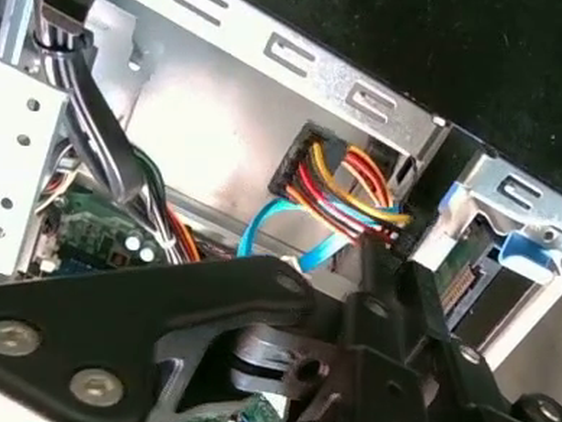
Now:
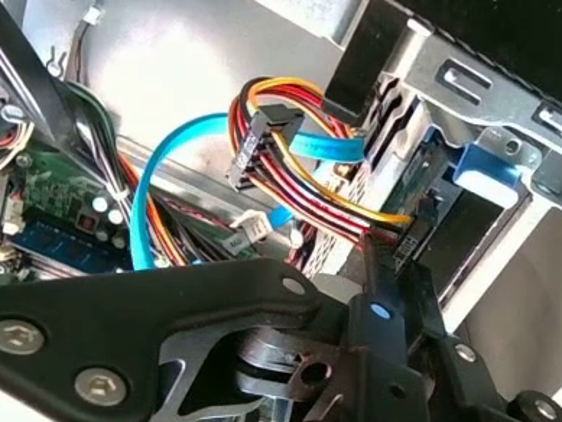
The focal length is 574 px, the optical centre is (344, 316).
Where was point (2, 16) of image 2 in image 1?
[101, 106]
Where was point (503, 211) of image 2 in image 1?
[533, 284]
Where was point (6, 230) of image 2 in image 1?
[43, 267]
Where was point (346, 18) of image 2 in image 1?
[429, 141]
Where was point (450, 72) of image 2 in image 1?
[509, 185]
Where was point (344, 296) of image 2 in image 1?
moved
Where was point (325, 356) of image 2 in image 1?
moved
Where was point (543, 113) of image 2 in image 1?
out of view
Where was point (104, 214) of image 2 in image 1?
[136, 252]
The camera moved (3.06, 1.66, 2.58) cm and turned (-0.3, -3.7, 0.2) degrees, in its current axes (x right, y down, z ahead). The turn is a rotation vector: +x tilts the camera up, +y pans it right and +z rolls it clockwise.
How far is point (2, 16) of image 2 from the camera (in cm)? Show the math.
Match in image 1: (101, 106)
Lens distortion: too large to triangulate
Estimated depth ~ 15.9 cm
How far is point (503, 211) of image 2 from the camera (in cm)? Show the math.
Match in image 1: (533, 284)
Lens distortion: small
Corrected for the turn = (533, 284) rotated by (0.3, 3.7, -0.2) degrees = (575, 279)
Parallax in x = 575 - 503 = 72 px
Pixels from centre = 575 - 344 = 231 px
Depth = (focal length * move right - pixels from centre * move ahead) / parallax = (574 * 3.06 - 231 * 2.58) / 72 = (1756.44 - 595.98) / 72 = 1160.46 / 72 = 16.1 cm
